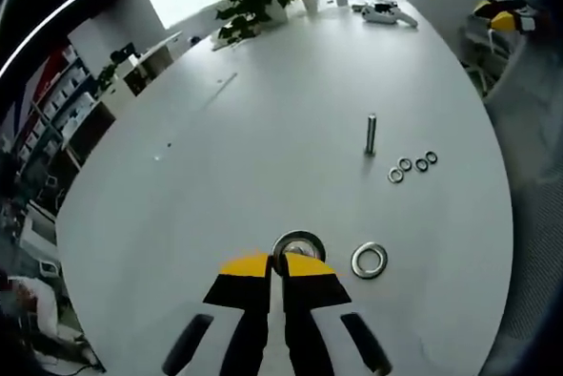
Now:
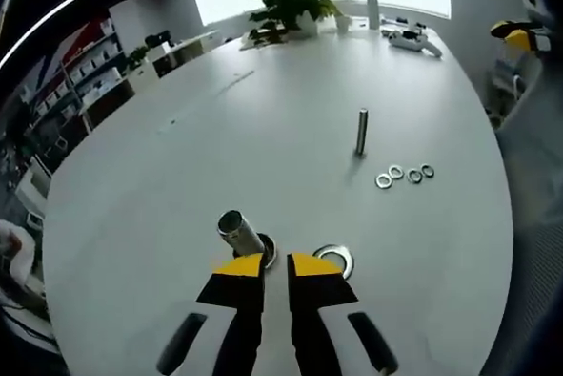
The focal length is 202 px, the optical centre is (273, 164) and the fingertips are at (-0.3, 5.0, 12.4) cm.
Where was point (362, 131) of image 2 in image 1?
[371, 133]
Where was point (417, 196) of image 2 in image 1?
[426, 185]
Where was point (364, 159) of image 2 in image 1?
[374, 157]
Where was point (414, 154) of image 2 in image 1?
[416, 141]
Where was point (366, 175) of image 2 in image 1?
[378, 171]
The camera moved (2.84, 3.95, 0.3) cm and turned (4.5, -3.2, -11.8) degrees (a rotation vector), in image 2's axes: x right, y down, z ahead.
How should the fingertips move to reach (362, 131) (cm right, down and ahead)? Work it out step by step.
Same point in image 1: (371, 133)
Lens distortion: small
Corrected for the turn = (371, 133) rotated by (-4.5, 3.2, 11.8) degrees = (388, 171)
Shift in y = 171 − 131 = 40 px
Pixels from centre = 171 − 164 = 7 px
Depth = (focal length × move down − pixels from centre × move ahead) ÷ shift = (202 × 3.95 − 7 × 0.3) ÷ 40 = (797.9 − 2.1) ÷ 40 = 795.8 ÷ 40 = 19.9 cm
Right of the camera ≈ 9.5 cm
Down from the camera ≈ -3.5 cm
From the fingertips = (right, down, depth) − fingertips = (9.5, -3.5, 19.9) − (-0.3, 5.0, 12.4) = (9.8, -8.5, 7.5) cm
Would closing now pinch that exact spot? no
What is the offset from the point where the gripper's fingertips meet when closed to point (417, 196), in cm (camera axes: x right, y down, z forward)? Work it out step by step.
Same point in image 1: (426, 185)
Lens distortion: too large to triangulate
Depth by eye ≈ 16.6 cm
Right of the camera ≈ 14.7 cm
Down from the camera ≈ 3.2 cm
From the fingertips = (right, down, depth) − fingertips = (14.7, 3.2, 16.6) − (-0.3, 5.0, 12.4) = (15.0, -1.8, 4.2) cm
Would closing now pinch that exact spot? no
